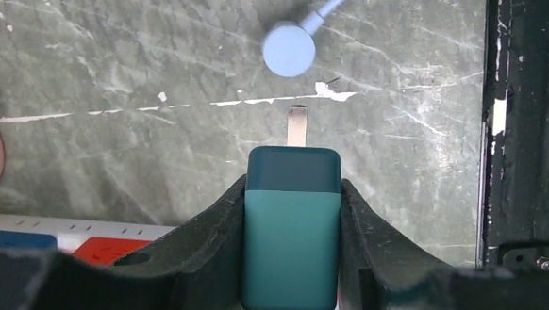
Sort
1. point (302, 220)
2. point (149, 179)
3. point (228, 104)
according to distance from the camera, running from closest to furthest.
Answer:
point (302, 220), point (228, 104), point (149, 179)

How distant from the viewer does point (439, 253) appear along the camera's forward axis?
1.166 ft

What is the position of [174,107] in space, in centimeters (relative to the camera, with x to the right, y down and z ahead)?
(-7.8, -3.8, 33.2)

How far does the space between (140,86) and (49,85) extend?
0.233 ft

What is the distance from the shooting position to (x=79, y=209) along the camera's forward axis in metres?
0.365

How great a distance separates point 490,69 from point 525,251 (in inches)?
6.44

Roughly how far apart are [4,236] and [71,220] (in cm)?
4.6

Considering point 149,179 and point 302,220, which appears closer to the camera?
point 302,220

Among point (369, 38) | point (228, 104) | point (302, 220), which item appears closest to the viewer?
point (302, 220)

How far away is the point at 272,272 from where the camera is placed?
113mm

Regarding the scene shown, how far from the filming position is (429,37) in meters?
0.300

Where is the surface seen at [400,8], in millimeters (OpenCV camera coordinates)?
(95, -111, 295)

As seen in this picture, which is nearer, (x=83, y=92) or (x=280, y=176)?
(x=280, y=176)

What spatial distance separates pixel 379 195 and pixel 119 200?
8.69 inches

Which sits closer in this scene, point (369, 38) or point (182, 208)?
point (369, 38)

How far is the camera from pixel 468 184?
333 mm

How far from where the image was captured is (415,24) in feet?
0.978

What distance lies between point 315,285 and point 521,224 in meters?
0.306

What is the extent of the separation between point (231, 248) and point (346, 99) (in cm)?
25.1

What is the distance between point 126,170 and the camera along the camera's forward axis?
35.1cm

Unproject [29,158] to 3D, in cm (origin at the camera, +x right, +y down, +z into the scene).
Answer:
(-20.0, 0.3, 35.4)

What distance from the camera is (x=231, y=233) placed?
0.310 ft

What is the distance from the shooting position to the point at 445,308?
3.1cm
